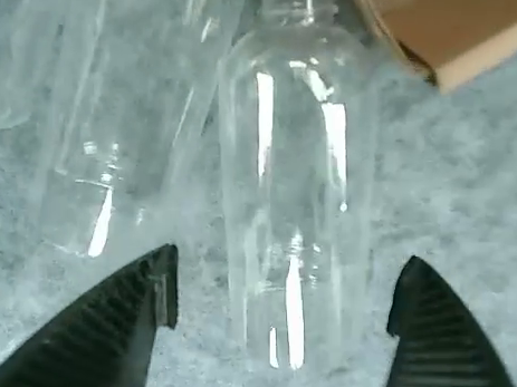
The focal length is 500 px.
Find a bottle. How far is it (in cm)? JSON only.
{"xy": [296, 92], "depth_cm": 15.6}
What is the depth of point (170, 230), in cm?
17.8
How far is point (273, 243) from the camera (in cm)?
17.8
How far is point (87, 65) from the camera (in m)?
0.156
